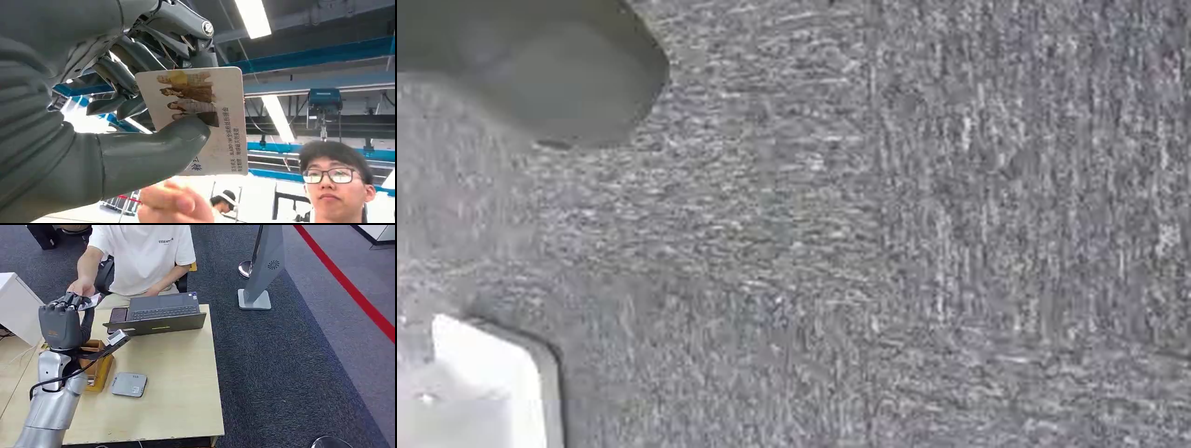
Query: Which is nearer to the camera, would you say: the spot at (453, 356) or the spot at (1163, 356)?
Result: the spot at (1163, 356)
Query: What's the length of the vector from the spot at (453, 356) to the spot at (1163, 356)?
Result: about 85.1 centimeters
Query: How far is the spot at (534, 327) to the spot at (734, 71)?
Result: about 41.2 centimeters
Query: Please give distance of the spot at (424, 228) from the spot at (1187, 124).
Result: about 88.3 centimeters
